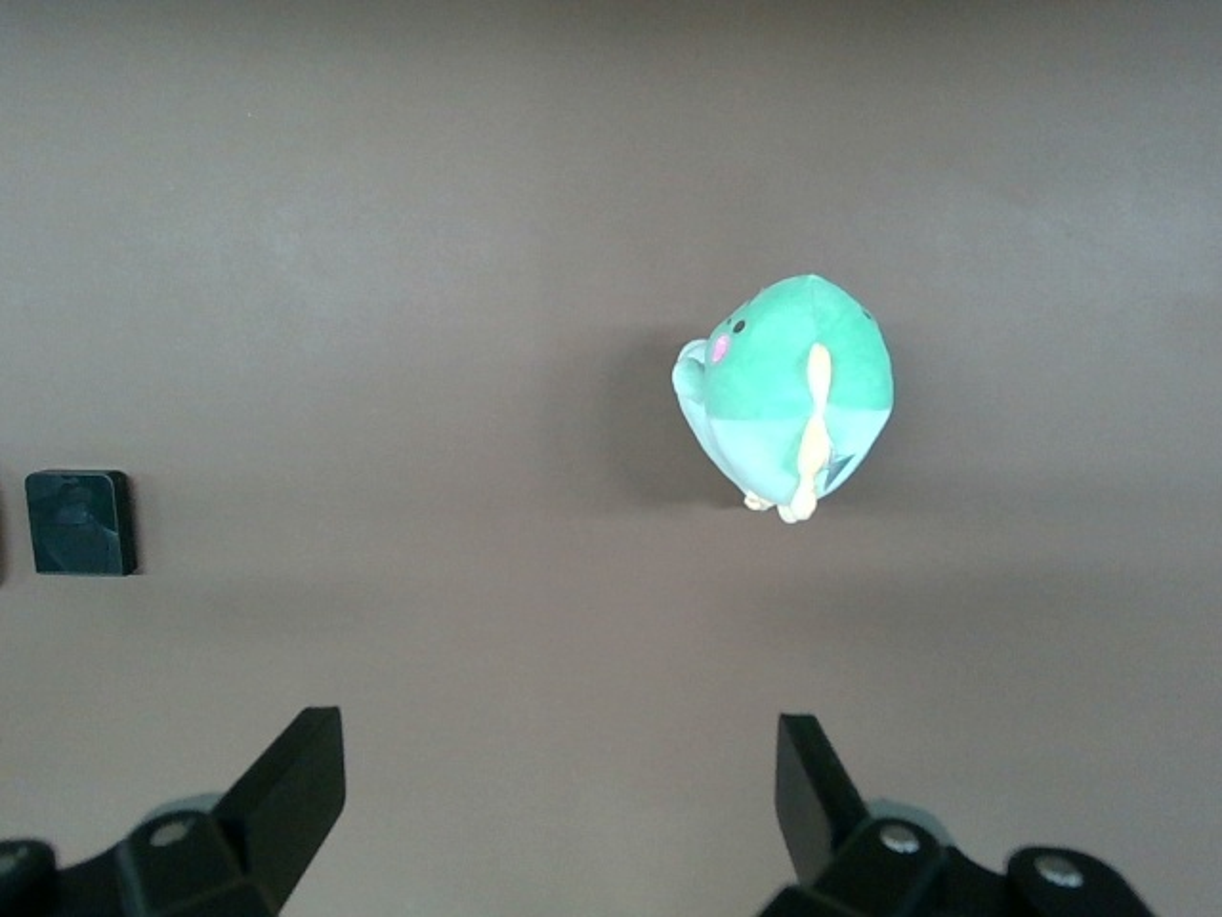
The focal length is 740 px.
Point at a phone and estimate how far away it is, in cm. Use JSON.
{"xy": [81, 522], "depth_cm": 57.7}
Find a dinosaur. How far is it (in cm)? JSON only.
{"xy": [787, 392], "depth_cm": 37.7}
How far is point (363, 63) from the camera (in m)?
0.528
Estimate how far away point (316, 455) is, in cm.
57.5
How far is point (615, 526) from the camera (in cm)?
57.4
